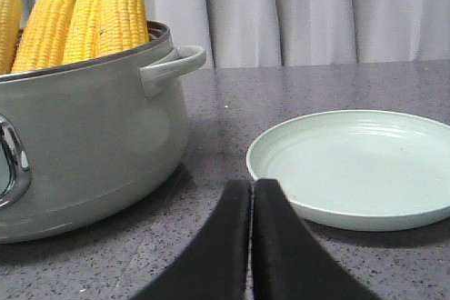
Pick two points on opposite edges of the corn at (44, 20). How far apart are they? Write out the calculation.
Physical span ≈ 3.9 cm
Edge pixels: (29, 16), (68, 28)
Span in the image = √((68 - 29)² + (28 - 16)²) = 41 px
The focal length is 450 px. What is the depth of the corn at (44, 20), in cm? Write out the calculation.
Distance = focal length × physical span / span in the image = 450 × 3.9 / 41 = 42.8 cm
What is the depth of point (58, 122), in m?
0.30
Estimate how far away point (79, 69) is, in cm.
30.8
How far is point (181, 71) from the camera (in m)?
0.35
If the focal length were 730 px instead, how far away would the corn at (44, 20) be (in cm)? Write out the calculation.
Distance = focal length × physical span / span in the image = 730 × 3.9 / 41 = 69.4 cm
